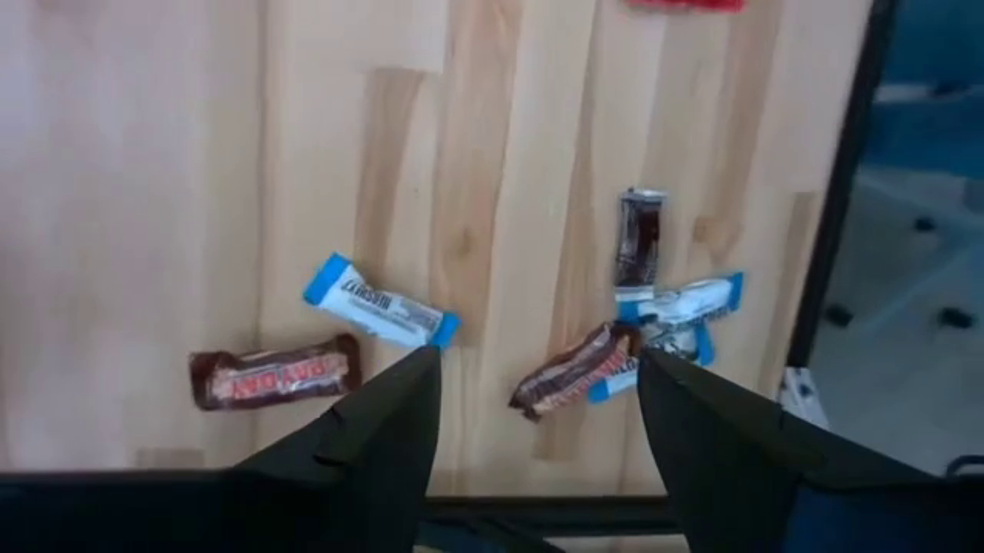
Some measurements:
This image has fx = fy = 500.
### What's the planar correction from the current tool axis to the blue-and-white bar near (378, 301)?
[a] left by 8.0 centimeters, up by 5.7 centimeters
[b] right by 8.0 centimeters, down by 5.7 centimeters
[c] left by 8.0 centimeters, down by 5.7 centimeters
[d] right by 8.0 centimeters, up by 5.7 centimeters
[c]

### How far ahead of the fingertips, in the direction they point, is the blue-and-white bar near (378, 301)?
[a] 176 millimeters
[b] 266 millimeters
[a]

